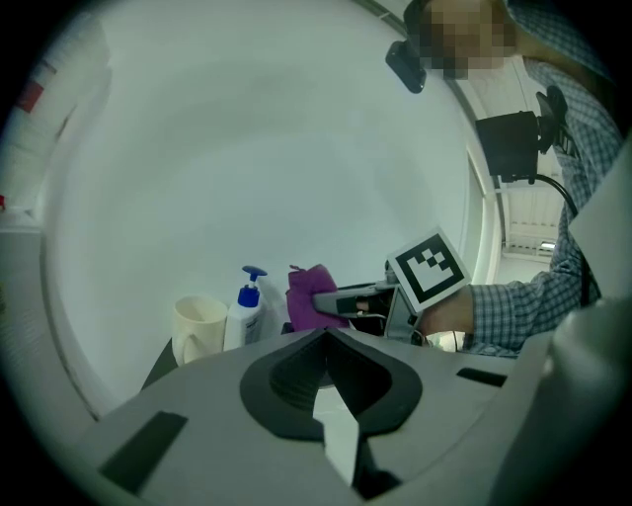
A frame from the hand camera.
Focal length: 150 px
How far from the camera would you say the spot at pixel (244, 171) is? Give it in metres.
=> 0.226
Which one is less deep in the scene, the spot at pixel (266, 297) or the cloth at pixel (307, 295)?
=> cloth at pixel (307, 295)
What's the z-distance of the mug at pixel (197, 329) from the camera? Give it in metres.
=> 0.154
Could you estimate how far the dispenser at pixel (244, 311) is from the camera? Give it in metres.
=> 0.188
